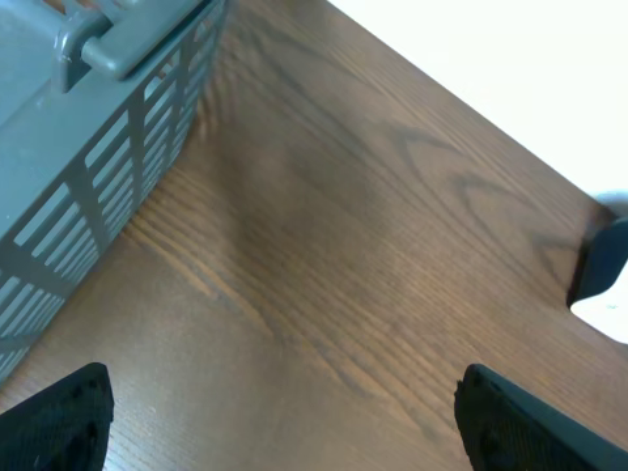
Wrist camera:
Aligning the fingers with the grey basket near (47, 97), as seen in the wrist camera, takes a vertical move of 0.058 m up.
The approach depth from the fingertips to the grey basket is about 0.031 m.
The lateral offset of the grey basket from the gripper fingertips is 0.054 m to the left.
